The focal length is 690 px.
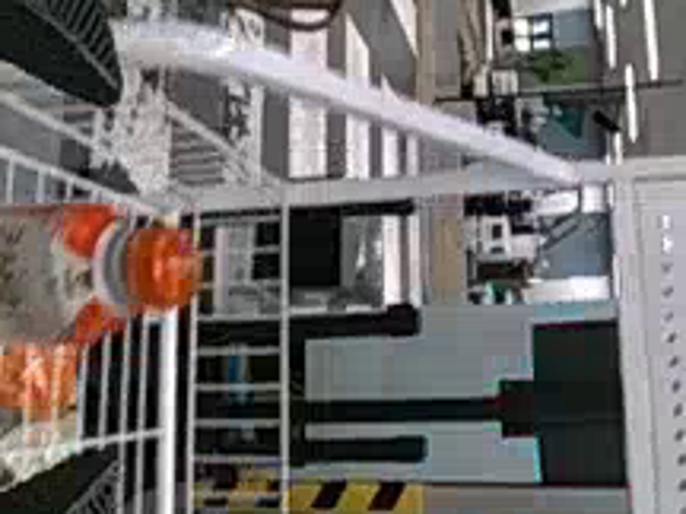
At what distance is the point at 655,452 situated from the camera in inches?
17.12

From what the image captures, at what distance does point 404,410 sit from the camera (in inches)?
54.23

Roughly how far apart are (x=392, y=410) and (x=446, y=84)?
20.830 feet

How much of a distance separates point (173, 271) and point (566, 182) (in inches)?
11.76

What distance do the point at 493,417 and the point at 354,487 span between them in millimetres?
914

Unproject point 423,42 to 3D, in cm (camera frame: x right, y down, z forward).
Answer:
(80.2, -209.5, 674.5)

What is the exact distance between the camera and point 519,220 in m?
8.595

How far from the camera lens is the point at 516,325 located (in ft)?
6.859

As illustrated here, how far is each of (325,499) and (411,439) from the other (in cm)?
59.7

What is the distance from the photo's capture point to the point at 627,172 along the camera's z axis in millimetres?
471

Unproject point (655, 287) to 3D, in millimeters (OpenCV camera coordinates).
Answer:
(212, 20, 450)

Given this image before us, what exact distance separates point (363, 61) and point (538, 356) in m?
3.916

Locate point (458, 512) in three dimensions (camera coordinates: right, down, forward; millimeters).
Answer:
(347, 763, 2006)

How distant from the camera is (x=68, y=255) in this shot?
302mm

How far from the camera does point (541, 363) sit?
4.610ft

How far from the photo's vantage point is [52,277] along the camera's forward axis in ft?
0.984

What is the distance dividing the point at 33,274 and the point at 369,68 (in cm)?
504.1

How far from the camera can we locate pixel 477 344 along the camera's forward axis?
6.924 ft
